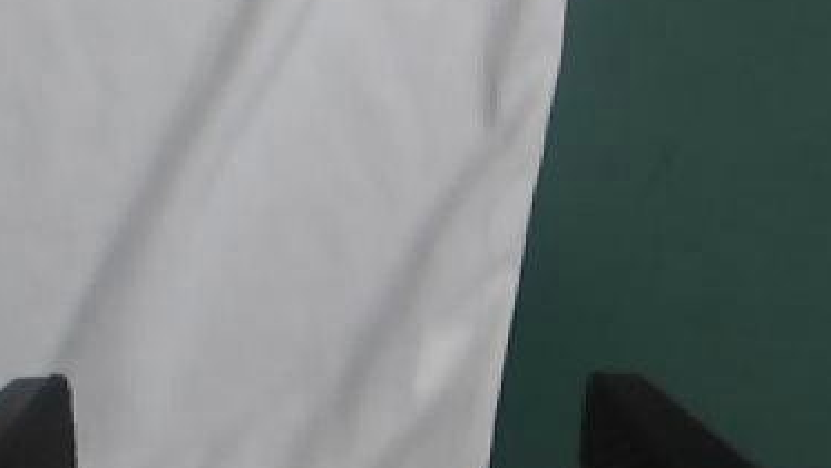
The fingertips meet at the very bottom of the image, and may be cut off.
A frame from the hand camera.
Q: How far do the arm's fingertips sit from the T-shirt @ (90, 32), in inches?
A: 8.7
